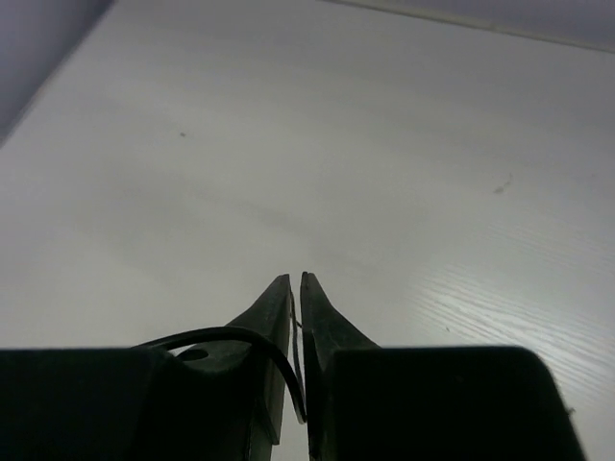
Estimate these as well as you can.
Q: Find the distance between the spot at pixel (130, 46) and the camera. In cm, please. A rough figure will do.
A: approximately 57 cm
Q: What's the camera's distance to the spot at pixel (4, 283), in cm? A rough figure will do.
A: approximately 46 cm
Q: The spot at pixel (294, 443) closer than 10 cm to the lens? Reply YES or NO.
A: YES
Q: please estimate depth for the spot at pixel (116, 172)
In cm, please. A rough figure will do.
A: approximately 48 cm
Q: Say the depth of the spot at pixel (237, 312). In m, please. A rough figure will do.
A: approximately 0.38 m
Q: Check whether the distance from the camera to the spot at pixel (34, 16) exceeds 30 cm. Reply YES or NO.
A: YES
